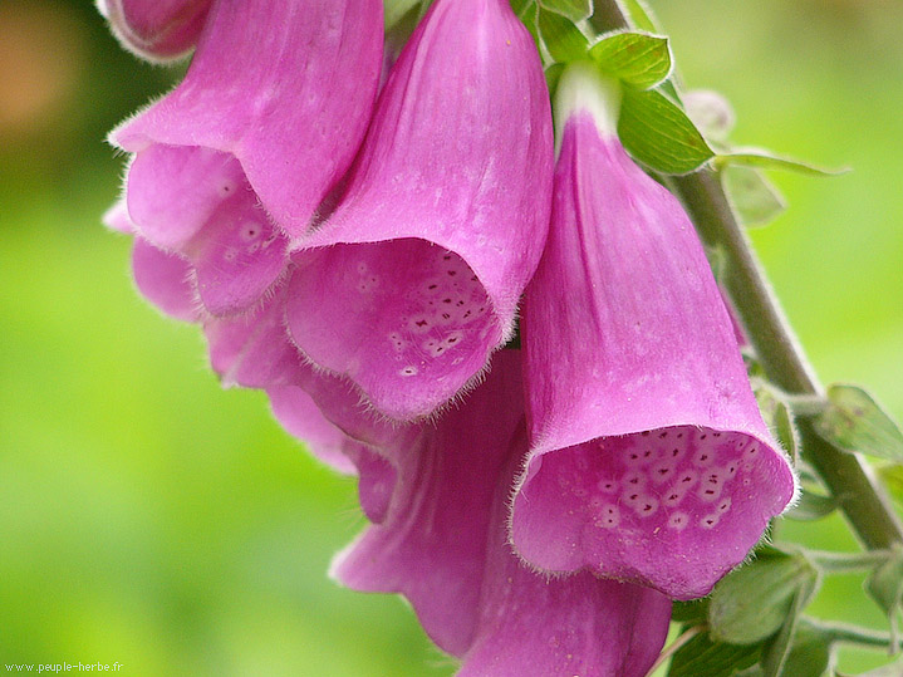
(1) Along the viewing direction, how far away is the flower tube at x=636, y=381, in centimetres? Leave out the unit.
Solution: 13.4
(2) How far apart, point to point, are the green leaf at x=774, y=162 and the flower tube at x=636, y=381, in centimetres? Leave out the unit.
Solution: 3.2
